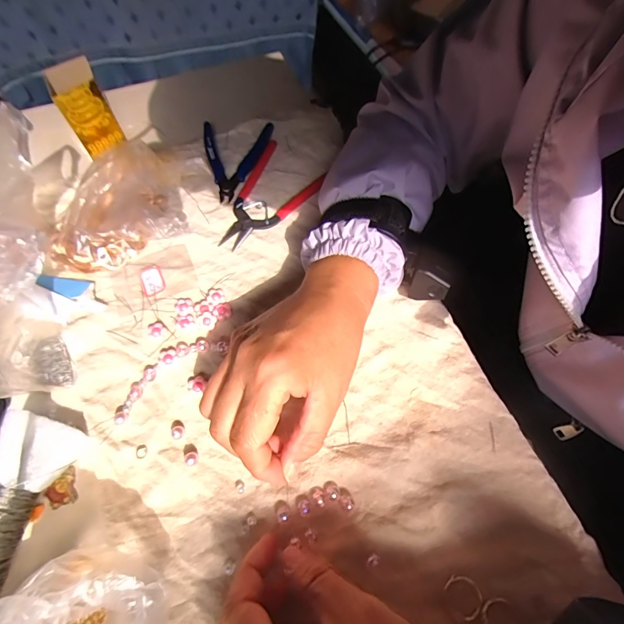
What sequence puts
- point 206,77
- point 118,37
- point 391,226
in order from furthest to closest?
point 118,37 → point 206,77 → point 391,226

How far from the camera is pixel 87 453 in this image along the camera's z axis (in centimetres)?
26.0

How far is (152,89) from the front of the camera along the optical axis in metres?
0.493

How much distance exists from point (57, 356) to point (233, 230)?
0.182 metres

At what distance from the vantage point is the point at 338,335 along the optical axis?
0.784 ft

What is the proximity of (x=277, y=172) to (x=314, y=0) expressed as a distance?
98.4 cm

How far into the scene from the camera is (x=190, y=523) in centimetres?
24.4

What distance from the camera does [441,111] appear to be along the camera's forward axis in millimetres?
306

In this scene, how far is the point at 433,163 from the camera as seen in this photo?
0.331m

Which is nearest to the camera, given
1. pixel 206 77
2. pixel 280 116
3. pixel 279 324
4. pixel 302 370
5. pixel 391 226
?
pixel 302 370

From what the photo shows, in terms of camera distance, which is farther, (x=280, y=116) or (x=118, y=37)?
(x=118, y=37)

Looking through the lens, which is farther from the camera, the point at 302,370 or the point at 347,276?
the point at 347,276

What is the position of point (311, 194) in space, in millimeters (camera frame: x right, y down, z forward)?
(0, -120, 382)

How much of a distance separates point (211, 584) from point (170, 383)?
0.135m

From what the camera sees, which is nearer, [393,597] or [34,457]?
[393,597]

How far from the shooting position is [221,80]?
53.4 centimetres

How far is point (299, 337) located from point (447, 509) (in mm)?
149

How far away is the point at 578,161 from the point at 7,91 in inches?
44.17

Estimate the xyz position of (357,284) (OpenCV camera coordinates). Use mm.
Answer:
(33, -20, 265)

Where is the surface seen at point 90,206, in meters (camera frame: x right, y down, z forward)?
(-0.198, -0.094, 0.332)

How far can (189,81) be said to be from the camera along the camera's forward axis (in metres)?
0.511

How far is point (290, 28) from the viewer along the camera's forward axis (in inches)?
41.65

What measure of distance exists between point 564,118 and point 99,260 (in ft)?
1.133
